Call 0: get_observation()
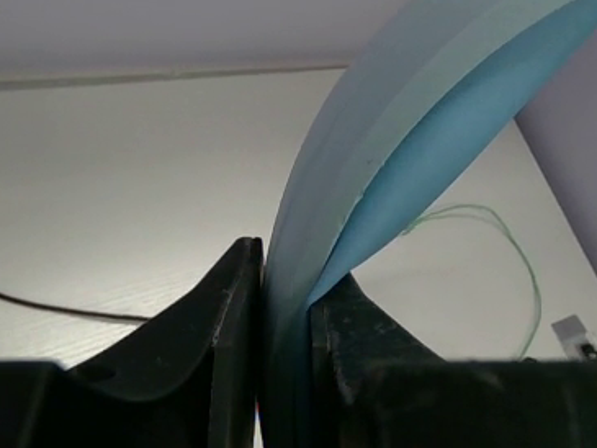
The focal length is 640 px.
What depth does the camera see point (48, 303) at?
58.2 cm or so.
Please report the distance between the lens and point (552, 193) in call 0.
98.0 cm, roughly.
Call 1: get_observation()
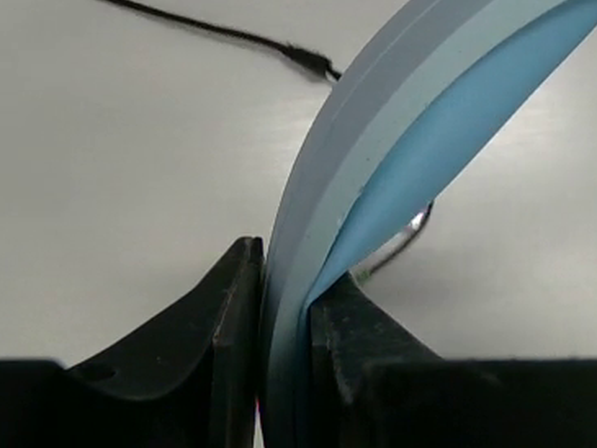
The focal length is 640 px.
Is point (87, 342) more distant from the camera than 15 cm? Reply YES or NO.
YES
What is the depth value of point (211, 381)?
Looks like 8.0 cm.
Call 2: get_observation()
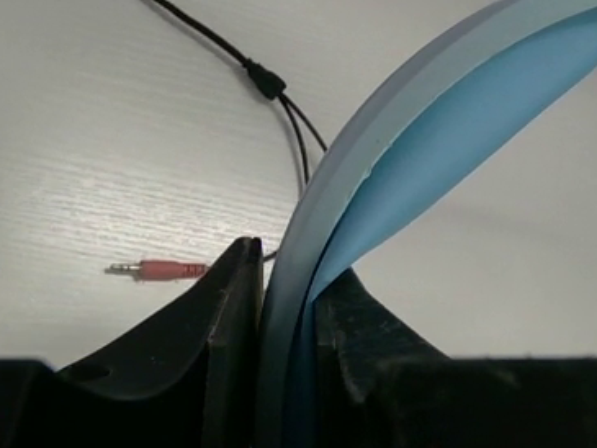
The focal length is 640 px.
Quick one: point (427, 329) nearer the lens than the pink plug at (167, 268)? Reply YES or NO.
NO
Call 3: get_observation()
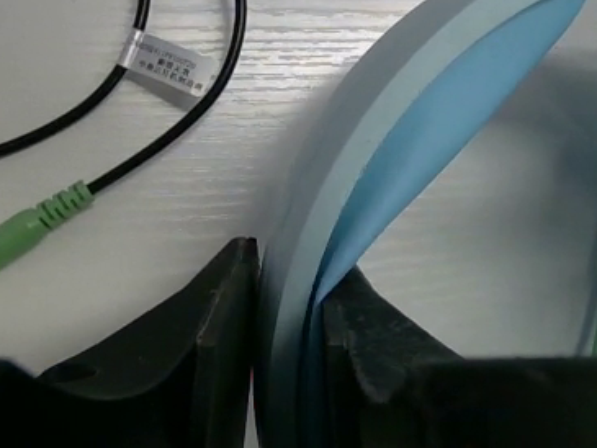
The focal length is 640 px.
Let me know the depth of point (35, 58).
Its depth is about 15.6 cm.
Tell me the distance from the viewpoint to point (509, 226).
18.7 cm or so.
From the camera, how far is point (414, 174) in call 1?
Roughly 10.9 cm from the viewpoint.
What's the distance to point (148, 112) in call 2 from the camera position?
Approximately 33.2 cm.
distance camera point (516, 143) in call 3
About 18.8 cm from the camera.
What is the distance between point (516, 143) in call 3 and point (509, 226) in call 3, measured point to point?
Approximately 2.5 cm.
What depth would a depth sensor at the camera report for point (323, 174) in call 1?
That's 10.5 cm.
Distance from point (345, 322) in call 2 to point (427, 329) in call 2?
Approximately 31.5 cm.
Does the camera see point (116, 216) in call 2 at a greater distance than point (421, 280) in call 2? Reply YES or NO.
NO
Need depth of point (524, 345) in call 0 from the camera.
It's 81.5 cm away.
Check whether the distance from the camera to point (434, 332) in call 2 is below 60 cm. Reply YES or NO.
YES
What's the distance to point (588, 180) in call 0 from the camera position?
The camera is 92.9 cm from point (588, 180) in call 0.
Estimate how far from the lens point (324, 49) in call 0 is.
I'd say 83.2 cm.
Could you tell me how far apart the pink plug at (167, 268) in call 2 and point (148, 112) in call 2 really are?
Roughly 8.3 cm in a straight line.
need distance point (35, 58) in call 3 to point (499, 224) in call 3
Looks like 13.4 cm.
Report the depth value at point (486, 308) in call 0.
Close to 81.2 cm.
